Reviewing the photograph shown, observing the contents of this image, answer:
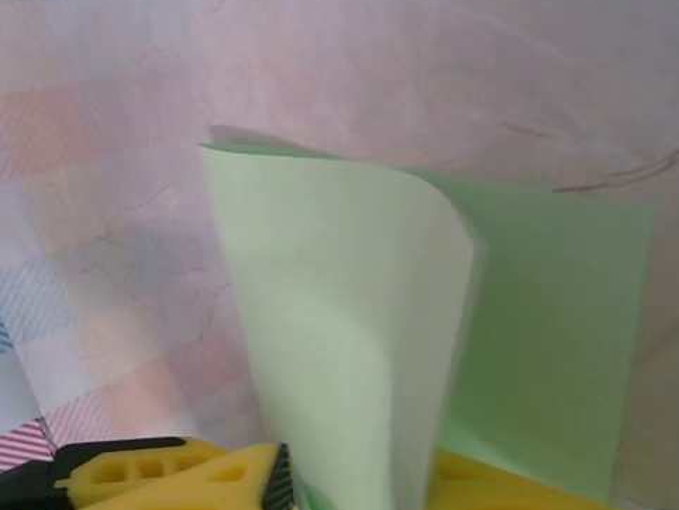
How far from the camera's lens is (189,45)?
0.411 ft

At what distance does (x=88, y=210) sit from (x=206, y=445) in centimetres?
10.8

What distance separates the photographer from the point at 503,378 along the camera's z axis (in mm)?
90

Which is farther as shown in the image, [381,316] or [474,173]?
[381,316]

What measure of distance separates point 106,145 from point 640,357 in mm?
167

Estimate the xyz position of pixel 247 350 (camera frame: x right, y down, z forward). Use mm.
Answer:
(-27, 27, 159)

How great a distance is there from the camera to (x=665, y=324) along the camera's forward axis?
6.9 cm

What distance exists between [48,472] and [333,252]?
0.12 metres

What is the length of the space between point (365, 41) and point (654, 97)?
4.4 centimetres

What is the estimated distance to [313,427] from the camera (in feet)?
0.47

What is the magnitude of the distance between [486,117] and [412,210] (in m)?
0.02

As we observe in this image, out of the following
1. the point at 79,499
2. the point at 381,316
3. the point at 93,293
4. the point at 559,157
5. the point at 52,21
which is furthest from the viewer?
the point at 93,293

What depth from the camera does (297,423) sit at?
0.488 ft

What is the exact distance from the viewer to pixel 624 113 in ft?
0.21

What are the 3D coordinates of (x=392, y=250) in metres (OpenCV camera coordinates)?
(0.009, -0.001, 0.100)

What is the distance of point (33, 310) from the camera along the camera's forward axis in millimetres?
392

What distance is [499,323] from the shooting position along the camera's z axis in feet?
0.29

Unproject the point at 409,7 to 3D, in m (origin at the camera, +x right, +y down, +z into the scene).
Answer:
(0.010, -0.036, 0.080)

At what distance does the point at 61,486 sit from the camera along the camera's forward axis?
0.15 m

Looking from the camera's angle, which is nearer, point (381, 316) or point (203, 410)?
point (381, 316)

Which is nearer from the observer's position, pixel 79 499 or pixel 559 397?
pixel 559 397

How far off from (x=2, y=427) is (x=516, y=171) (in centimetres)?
68.5

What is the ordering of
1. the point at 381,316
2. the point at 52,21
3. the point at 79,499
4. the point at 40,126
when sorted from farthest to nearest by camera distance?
1. the point at 40,126
2. the point at 52,21
3. the point at 79,499
4. the point at 381,316
